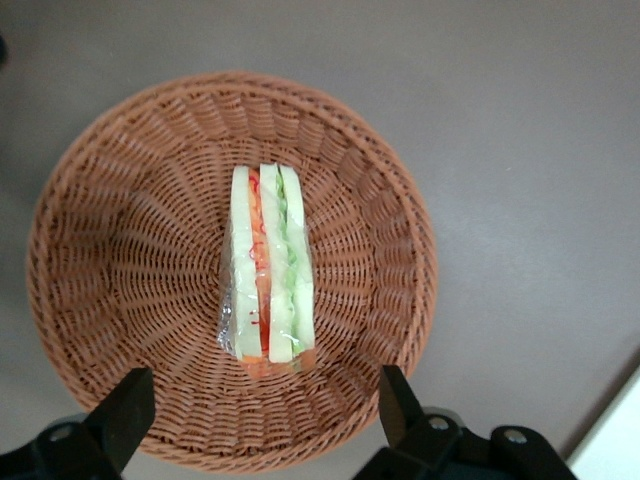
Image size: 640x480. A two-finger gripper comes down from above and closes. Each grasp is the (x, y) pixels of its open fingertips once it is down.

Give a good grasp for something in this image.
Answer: [[214, 273], [331, 277]]

